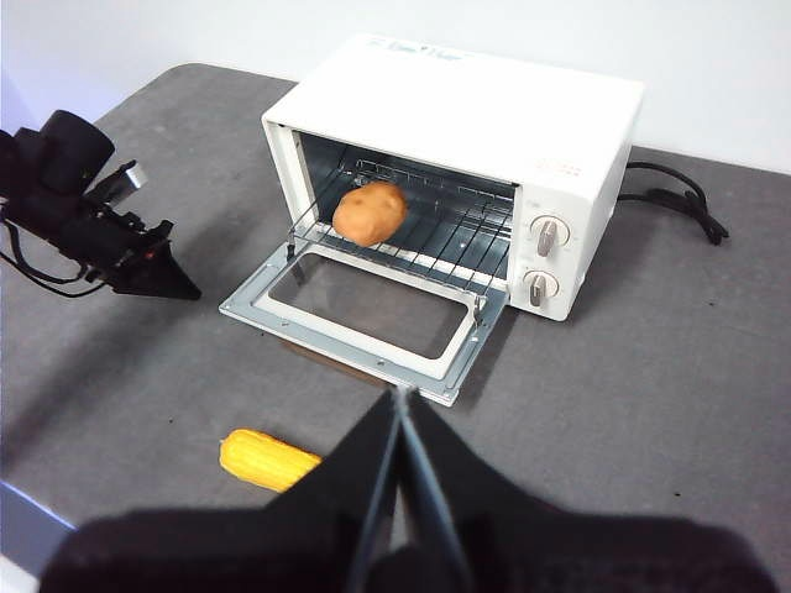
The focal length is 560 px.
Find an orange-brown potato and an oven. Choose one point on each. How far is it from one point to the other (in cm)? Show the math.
Orange-brown potato: at (372, 210), depth ≈ 59.2 cm
Oven: at (503, 153), depth ≈ 53.0 cm
Gap across the image ≈ 13.6 cm
Depth gap = 59.2 − 53.0 = 6.2 cm
Distance = √(gap across the image² + depth gap²) = √(13.6² + 6.2²) = 14.9 cm
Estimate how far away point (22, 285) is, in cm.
74.1
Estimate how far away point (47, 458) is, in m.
0.576
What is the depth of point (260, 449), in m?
0.522
